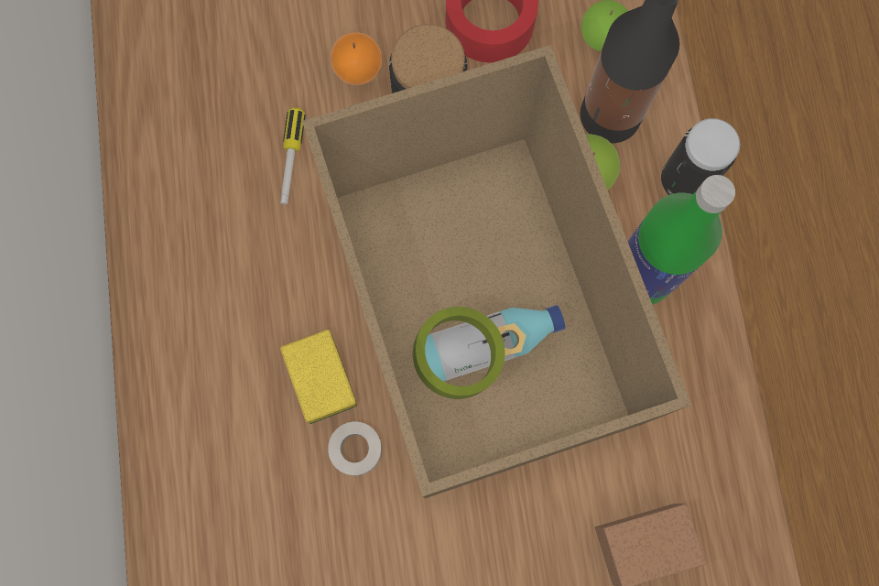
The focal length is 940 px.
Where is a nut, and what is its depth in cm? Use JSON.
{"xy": [518, 336], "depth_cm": 102.2}
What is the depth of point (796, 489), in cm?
184.6
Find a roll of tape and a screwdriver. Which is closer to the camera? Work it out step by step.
Roll of tape: pixel (483, 328), depth ≈ 100.3 cm
Screwdriver: pixel (291, 146), depth ≈ 112.7 cm
Comparison: 100.3 < 112.7
Closer: roll of tape
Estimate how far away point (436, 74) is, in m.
1.010
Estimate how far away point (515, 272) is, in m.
1.111
